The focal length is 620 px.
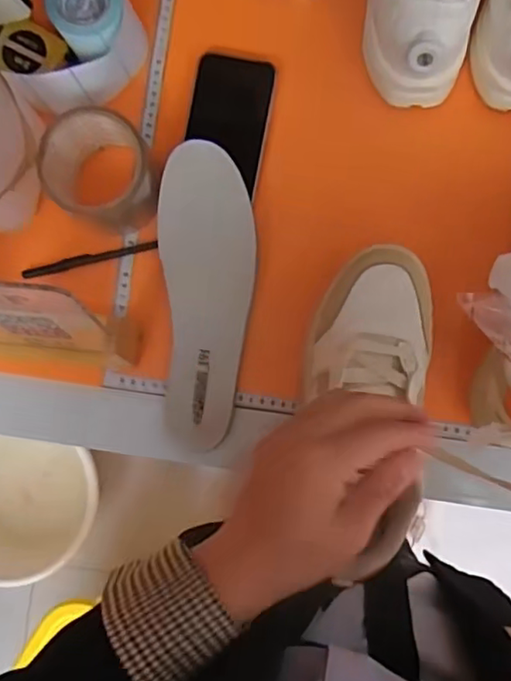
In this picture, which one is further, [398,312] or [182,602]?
[398,312]

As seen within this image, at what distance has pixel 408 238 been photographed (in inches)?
22.61

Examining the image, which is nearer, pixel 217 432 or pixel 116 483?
pixel 217 432

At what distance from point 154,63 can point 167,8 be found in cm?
5.2

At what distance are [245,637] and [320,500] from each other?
3.36 inches

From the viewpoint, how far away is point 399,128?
0.57m

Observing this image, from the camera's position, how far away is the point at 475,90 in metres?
0.56

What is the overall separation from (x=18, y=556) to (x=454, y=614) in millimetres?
1105

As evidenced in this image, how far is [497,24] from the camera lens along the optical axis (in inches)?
19.62

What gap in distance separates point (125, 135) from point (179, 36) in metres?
0.12

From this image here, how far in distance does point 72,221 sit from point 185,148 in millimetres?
139

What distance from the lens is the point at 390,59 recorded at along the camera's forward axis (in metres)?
0.53

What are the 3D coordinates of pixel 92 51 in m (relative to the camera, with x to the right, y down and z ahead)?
(-0.134, -0.242, 0.563)

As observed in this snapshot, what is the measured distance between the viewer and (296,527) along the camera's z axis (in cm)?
30.0

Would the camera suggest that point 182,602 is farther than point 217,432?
No

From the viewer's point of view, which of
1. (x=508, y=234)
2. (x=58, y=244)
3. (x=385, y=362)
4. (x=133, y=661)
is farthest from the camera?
(x=58, y=244)

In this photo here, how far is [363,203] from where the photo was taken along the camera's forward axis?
0.58m

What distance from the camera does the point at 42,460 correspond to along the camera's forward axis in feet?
4.25

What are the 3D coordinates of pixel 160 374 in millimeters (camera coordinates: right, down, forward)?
(-84, 32, 569)

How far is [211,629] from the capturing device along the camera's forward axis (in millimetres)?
297

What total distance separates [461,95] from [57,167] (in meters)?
0.36

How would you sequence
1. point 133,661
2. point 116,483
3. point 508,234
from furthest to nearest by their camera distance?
1. point 116,483
2. point 508,234
3. point 133,661

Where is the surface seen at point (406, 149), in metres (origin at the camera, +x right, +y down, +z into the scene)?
(0.139, -0.173, 0.570)
